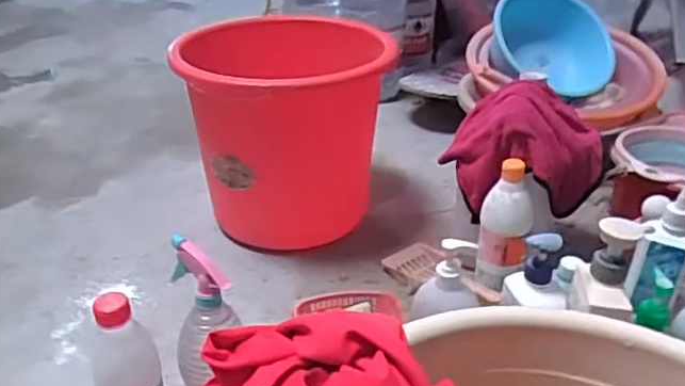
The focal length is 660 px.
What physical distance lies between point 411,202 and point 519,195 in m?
0.331

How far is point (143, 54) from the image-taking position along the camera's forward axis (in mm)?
1982

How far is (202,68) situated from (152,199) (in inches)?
15.61

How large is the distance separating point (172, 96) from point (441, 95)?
0.643 metres

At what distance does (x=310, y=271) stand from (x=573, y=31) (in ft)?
2.492

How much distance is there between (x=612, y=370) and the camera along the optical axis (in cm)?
47.0

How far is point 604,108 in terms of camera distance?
1.172 meters

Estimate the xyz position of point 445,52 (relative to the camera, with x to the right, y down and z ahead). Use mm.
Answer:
(300, -408, 1916)

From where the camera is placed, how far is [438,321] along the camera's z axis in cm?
46.2

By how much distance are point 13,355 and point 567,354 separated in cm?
69.7

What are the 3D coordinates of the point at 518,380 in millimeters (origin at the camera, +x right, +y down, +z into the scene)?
(131, 140, 493)

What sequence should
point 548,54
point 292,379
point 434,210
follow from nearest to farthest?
point 292,379, point 434,210, point 548,54

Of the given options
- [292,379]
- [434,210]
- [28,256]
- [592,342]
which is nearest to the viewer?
[292,379]

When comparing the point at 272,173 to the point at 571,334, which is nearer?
the point at 571,334

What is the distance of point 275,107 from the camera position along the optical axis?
87.8 centimetres

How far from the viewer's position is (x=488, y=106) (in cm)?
92.1

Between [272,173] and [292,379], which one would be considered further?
[272,173]

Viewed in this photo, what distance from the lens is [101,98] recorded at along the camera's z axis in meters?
1.626

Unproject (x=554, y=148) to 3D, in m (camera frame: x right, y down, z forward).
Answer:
(0.280, -0.059, 0.876)

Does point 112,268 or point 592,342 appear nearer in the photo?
point 592,342

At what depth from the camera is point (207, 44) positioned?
986 millimetres

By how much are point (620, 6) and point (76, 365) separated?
47.45 inches

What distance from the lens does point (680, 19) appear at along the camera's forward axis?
1.324m
